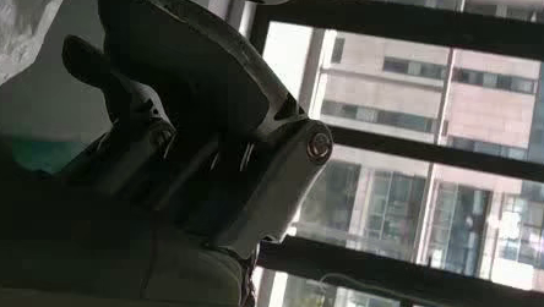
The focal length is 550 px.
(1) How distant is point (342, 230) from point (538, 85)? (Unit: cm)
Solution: 107.8
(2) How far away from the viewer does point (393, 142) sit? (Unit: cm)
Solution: 243.5
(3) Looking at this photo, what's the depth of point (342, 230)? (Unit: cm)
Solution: 250.6
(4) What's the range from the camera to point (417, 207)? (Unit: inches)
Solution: 95.0
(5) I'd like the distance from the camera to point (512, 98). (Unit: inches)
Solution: 90.9
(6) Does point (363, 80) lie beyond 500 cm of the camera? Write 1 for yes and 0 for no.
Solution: 0
